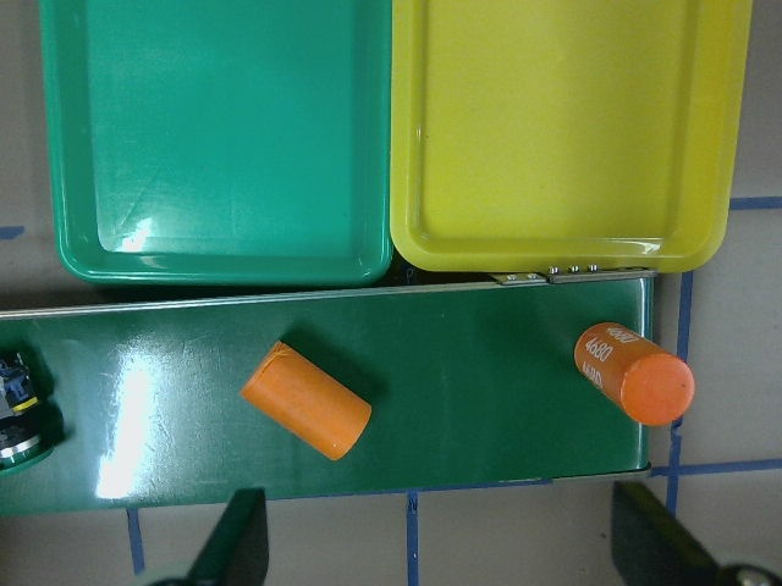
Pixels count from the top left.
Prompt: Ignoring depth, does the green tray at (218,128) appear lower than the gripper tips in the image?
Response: No.

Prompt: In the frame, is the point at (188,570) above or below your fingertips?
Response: In the frame, the point at (188,570) is below the fingertips.

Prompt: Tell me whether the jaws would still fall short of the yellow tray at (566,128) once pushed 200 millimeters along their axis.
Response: Yes

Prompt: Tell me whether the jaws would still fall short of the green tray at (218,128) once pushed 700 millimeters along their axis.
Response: No

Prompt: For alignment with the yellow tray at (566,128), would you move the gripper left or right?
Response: right

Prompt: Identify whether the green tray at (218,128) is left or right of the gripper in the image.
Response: Left, as far as I can tell.

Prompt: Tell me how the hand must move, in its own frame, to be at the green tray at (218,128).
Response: It's 148 millimeters to the left, 153 millimeters up and 295 millimeters forward in the gripper's frame.

